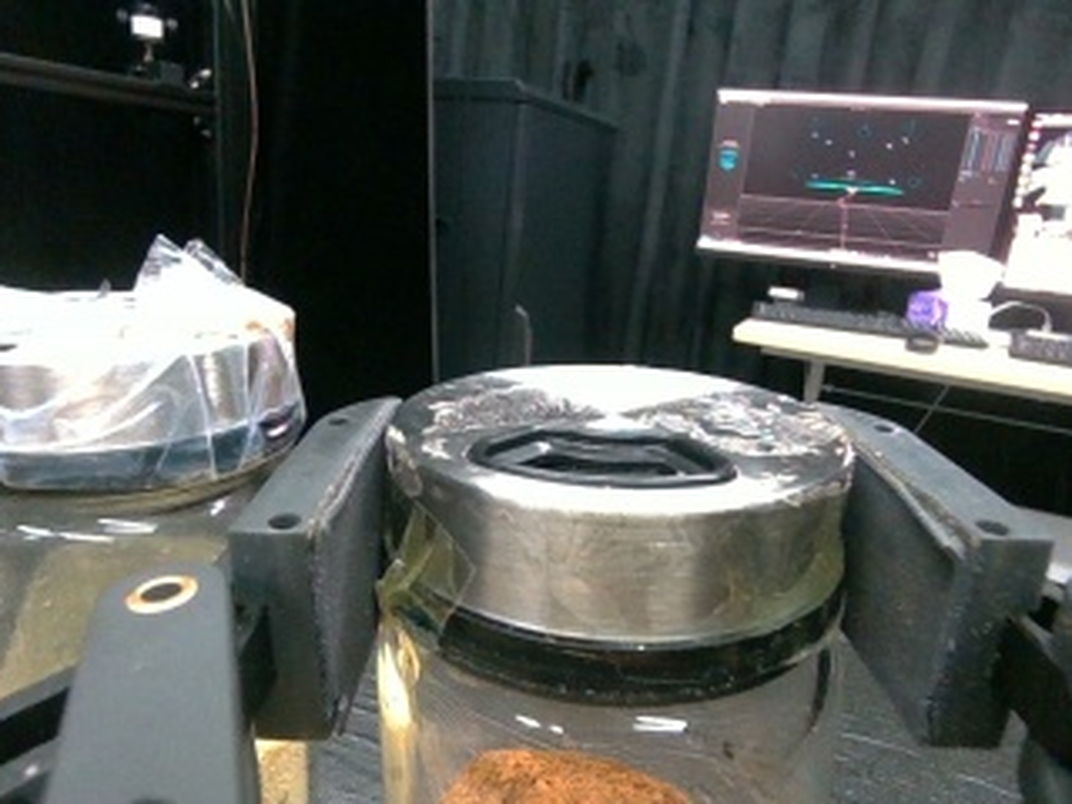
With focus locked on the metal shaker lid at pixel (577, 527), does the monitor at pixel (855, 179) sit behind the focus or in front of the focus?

Behind the focus.

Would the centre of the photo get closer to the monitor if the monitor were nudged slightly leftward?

Yes.

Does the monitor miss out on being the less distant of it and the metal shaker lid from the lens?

Yes.

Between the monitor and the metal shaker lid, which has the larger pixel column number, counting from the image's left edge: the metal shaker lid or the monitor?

The monitor.

